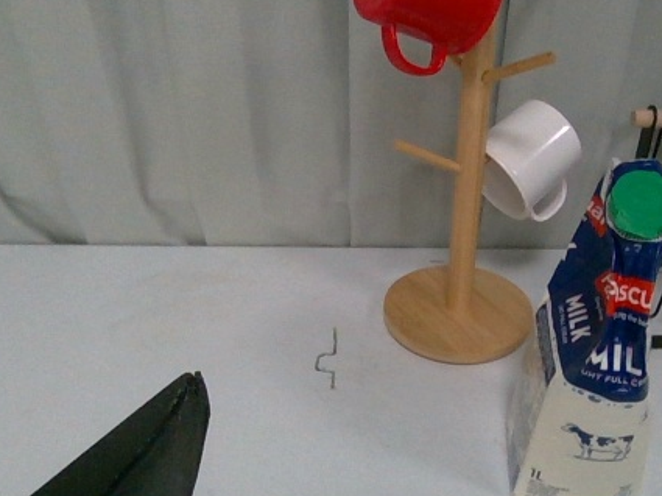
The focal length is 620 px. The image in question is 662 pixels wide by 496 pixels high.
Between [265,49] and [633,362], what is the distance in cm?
36.1

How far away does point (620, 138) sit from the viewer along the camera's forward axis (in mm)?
529

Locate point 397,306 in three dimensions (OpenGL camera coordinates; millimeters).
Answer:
(57, -49, -522)

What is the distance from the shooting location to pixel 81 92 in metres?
0.53

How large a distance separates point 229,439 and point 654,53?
1.479ft

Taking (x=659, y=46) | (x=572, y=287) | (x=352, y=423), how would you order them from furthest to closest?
(x=659, y=46)
(x=352, y=423)
(x=572, y=287)

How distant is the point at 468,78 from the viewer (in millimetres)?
411

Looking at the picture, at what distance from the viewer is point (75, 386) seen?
0.48 meters

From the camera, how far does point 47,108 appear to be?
539mm

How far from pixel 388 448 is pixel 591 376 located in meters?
0.17

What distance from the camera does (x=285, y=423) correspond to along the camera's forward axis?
0.44 meters

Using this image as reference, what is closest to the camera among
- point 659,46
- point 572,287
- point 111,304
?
point 572,287

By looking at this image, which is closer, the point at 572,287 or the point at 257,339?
the point at 572,287

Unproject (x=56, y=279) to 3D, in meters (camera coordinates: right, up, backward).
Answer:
(-0.254, -0.030, -0.605)

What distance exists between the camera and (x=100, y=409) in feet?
1.51

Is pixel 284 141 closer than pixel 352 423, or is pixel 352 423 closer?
pixel 352 423

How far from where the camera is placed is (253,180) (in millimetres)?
576

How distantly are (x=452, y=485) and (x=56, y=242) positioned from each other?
474 millimetres

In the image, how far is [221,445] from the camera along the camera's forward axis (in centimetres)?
42.3

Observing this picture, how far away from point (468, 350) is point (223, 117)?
27.8cm

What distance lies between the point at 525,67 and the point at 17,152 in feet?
1.49

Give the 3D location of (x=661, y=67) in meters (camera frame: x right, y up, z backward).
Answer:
(0.280, 0.153, -0.500)
